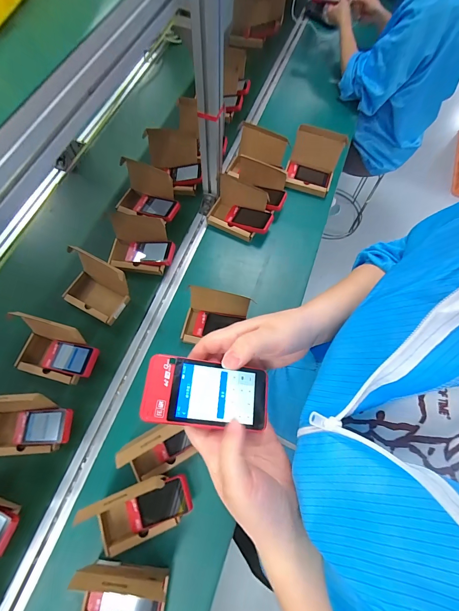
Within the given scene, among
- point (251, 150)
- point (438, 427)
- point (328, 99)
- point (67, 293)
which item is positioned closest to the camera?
point (438, 427)

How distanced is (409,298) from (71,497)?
69.8 centimetres

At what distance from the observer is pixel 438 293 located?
22.8cm

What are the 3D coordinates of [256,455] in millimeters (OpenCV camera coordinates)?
(26, 145, 286)

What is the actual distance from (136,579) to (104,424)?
275mm

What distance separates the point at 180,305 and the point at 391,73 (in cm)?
92.0

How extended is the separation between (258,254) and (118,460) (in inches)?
22.03

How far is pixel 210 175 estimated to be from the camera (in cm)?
86.5

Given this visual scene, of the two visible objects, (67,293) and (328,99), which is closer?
(67,293)

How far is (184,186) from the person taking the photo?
0.89m

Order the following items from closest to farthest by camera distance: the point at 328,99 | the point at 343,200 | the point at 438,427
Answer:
the point at 438,427, the point at 328,99, the point at 343,200

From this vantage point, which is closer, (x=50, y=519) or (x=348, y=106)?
(x=50, y=519)

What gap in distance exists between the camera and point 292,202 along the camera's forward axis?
0.84m

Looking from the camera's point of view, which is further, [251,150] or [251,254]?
[251,150]

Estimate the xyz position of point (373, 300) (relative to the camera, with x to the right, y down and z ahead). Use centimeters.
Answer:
(13.4, -0.5, 27.6)

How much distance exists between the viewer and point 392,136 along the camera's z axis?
1060 mm

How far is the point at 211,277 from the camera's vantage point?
0.74m

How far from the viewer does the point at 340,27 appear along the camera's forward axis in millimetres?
1373

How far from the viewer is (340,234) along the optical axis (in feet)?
5.61

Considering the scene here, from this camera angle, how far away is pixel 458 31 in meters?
0.78

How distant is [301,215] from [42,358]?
0.75 m

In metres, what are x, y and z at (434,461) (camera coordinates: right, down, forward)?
(0.142, 0.108, 0.205)

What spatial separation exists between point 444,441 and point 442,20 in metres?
1.06
